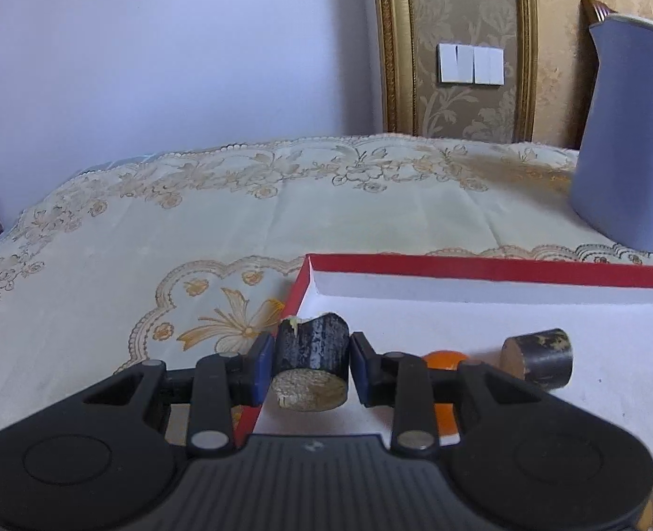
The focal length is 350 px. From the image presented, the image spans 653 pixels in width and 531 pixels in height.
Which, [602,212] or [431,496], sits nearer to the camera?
[431,496]

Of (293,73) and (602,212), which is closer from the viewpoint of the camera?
(602,212)

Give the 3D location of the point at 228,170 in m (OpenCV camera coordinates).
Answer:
(-0.133, -0.129, 0.452)

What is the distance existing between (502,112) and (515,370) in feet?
2.571

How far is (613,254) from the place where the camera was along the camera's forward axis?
0.845 ft

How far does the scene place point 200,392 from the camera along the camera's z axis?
0.254ft

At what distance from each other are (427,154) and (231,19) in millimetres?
553

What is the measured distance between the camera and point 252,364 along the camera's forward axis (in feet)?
0.343

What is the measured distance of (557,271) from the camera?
0.206 metres

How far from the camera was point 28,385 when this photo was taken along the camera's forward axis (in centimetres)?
18.6

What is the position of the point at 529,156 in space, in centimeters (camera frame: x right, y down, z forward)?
(30.5, -16.0, 44.4)

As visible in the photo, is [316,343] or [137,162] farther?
[137,162]

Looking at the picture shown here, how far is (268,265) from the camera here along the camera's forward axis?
0.284 meters

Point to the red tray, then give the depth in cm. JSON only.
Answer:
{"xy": [488, 265], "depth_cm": 21.6}

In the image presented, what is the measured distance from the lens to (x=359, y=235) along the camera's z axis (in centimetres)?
31.0

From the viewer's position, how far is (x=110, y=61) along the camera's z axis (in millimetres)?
616

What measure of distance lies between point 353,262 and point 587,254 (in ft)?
0.746

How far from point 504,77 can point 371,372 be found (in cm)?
85.0
